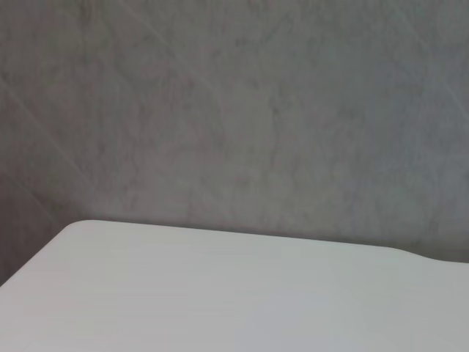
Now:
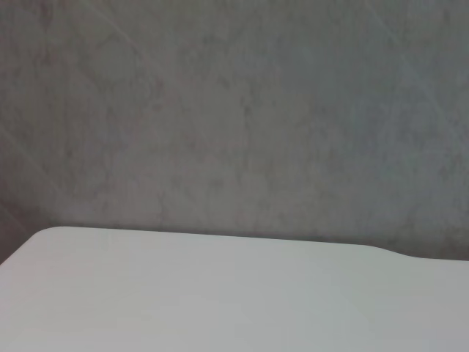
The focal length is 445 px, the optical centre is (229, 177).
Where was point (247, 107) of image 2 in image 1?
[275, 108]
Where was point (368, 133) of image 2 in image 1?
[394, 136]
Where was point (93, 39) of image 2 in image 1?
[129, 40]
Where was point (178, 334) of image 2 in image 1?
[207, 326]
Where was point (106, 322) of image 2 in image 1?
[138, 311]
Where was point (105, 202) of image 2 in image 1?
[134, 197]
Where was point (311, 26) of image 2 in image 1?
[341, 30]
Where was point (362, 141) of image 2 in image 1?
[388, 144]
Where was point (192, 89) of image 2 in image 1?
[222, 89]
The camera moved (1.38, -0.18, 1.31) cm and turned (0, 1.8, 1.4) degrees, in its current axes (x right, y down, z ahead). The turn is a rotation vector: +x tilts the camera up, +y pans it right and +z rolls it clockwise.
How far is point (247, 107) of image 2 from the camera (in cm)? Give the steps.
Same point in image 1: (275, 108)
Lens distortion: small
Without the rotation = (275, 108) rotated by (0, -1.8, -1.4) degrees = (259, 107)
Shift in x = 259 - 247 = 12 px
Pixels from centre = 259 - 229 = 30 px
Depth = (focal length * move right - pixels from centre * move ahead) / shift = (445 * 1.38 - 30 * 1.31) / 12 = (614.1 - 39.3) / 12 = 574.8 / 12 = 47.9 cm
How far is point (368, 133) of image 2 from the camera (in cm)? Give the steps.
Same point in image 1: (394, 136)
Lens distortion: small
Without the rotation = (394, 136) rotated by (0, -1.8, -1.4) degrees = (377, 133)
Shift in x = 377 - 368 = 9 px, too small to triangulate
Depth by eye ≈ 47.0 cm
